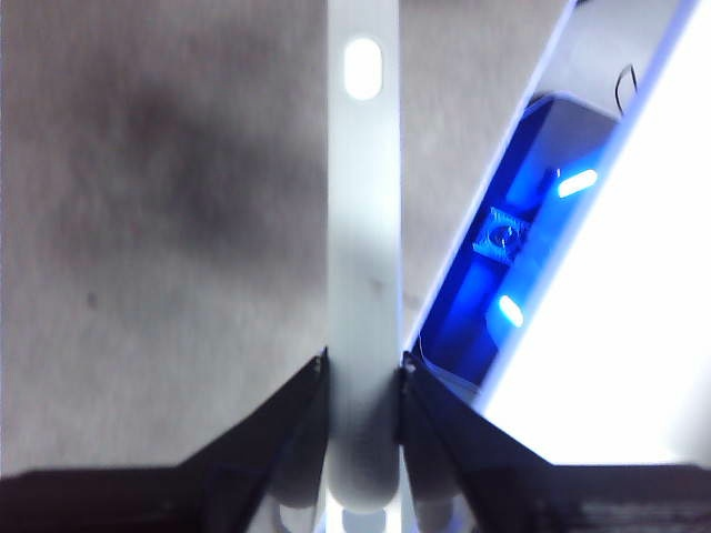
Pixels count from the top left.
[request] Is it the spot at [413, 481] or the spot at [409, 283] that's closer to the camera?
(A) the spot at [409, 283]
(B) the spot at [413, 481]
[reply] B
[request] Camera distance of the spot at [291, 345]?
(A) 89.8 centimeters
(B) 47.7 centimeters
(C) 25.4 centimeters
(D) 169.0 centimeters
[reply] C
[request] distance from the spot at [409, 283] to the spot at [413, 481]?
(A) 60.5 centimeters
(B) 29.7 centimeters
(C) 14.5 centimeters
(D) 123.5 centimeters
[reply] C
[request] does the camera sit more than 32 centimeters from the spot at [679, 164]
(A) Yes
(B) No
[reply] B
[request] How far away does the spot at [154, 280] sit from the point where this was shot?
(A) 25.2 centimeters
(B) 53.8 centimeters
(C) 78.6 centimeters
(D) 36.9 centimeters
[reply] A
[request] Kindly provide the distance between the spot at [154, 280] and the spot at [291, 345].
(A) 7.5 centimeters
(B) 4.3 centimeters
[reply] A
[request] Guess how far the spot at [140, 311] is from the lens.
(A) 25.4 centimeters
(B) 12.9 centimeters
(C) 50.1 centimeters
[reply] A
